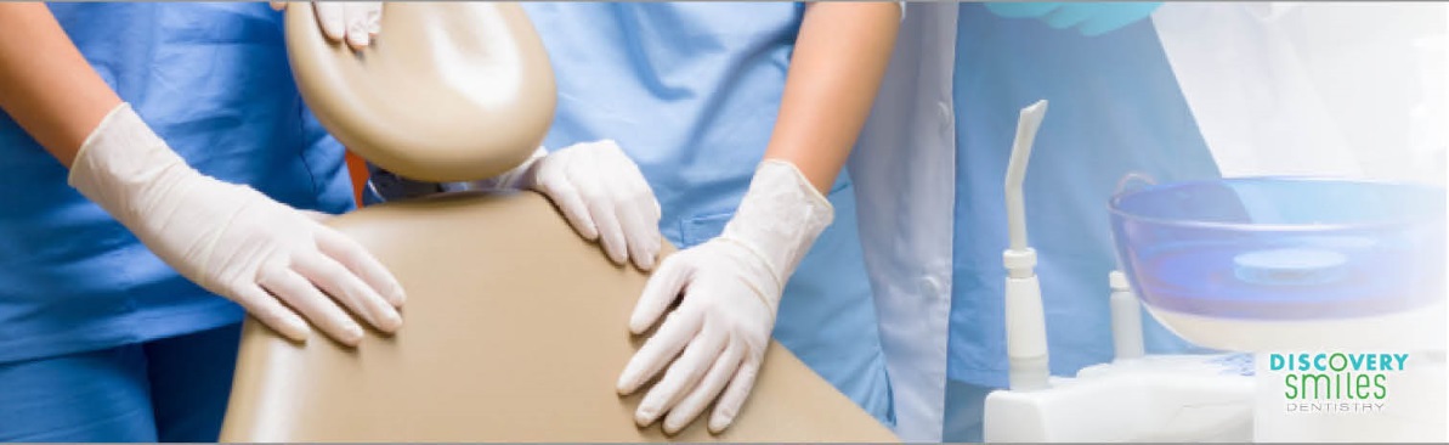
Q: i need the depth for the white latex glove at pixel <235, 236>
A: ~1.32 m
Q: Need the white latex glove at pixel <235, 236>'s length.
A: ~0.24 m
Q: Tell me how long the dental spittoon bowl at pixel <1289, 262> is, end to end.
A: ~0.21 m
